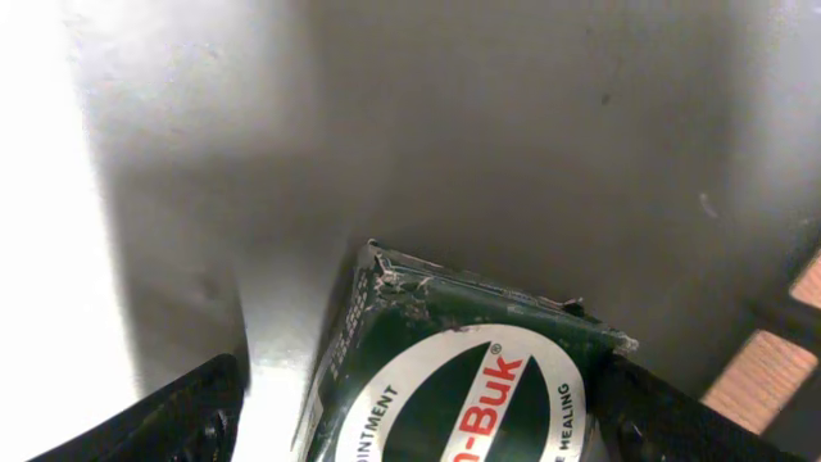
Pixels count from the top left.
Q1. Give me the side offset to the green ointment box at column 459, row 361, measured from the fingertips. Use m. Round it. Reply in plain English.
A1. To line the gripper up with the green ointment box, it needs to move 0.01m to the right.

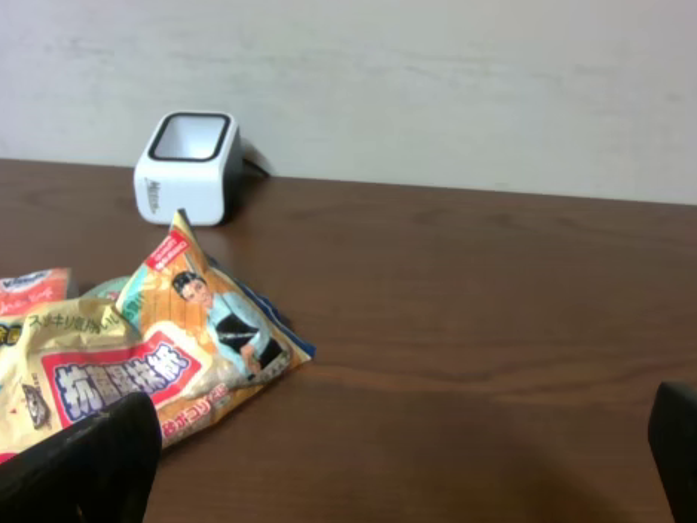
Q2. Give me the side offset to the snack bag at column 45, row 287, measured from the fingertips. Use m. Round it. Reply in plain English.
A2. To line the gripper up with the snack bag at column 45, row 287, it needs to move 0.25m to the left.

